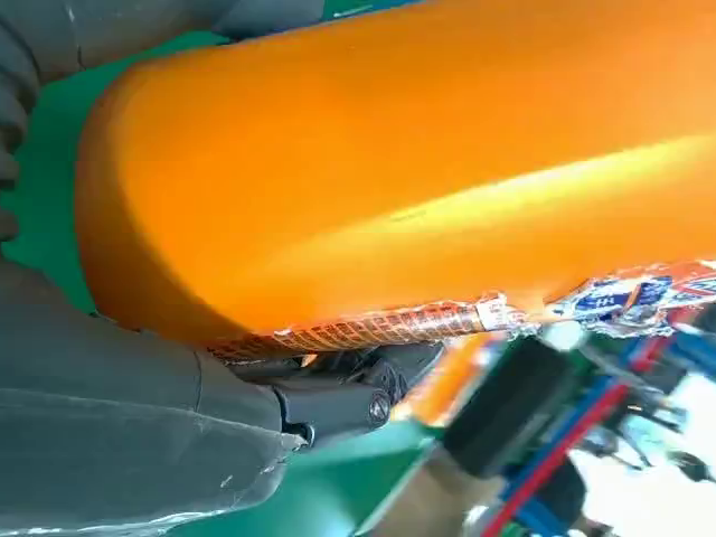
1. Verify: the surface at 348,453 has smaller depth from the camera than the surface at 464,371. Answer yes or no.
No.
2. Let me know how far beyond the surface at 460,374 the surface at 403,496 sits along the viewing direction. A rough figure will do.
43 cm.
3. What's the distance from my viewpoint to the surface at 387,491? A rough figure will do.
82 cm.
